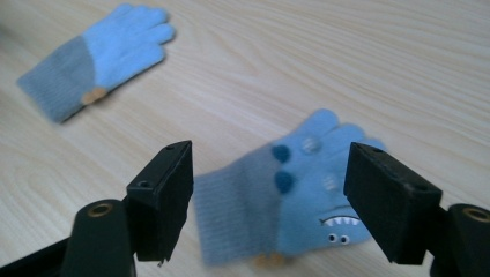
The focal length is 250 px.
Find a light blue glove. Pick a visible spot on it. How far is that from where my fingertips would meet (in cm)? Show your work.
Where the fingertips would meet: at (264, 153), depth: about 11.2 cm
Light blue glove: at (116, 49), depth: about 22.0 cm
Ahead = object depth - fingertip depth = 22.0 - 11.2 = 10.8 cm
Right of the fingertips: about -12.2 cm
Down from the fingertips: about -8.5 cm
Total distance = sqrt(ahead^2 + right^2 + down^2) = sqrt(10.8^2 + (-12.2)^2 + (-8.5)^2) = 18.4 cm
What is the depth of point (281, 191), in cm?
15.7
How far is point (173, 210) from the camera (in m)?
0.077
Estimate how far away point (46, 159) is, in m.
0.193
